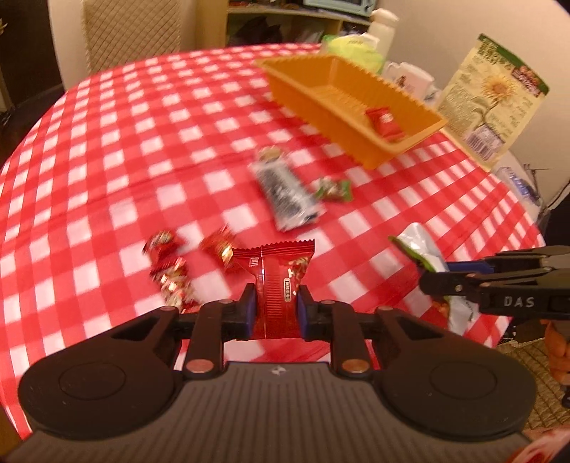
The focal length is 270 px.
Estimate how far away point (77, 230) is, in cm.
22.3
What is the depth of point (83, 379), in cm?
4.4
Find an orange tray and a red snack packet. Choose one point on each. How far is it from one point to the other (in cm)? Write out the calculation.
Orange tray: at (327, 90), depth ≈ 47.4 cm
Red snack packet: at (278, 266), depth ≈ 15.1 cm
Gap in the image plane ≈ 30.6 cm
Depth gap = 47.4 − 15.1 = 32.3 cm
Straight-line distance = √(gap in the image plane² + depth gap²) = √(30.6² + 32.3²) = 44.5 cm
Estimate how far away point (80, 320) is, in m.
0.18
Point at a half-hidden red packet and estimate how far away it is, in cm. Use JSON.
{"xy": [163, 243], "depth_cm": 22.0}
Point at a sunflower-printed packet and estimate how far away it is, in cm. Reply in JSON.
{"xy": [483, 108], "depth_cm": 38.6}
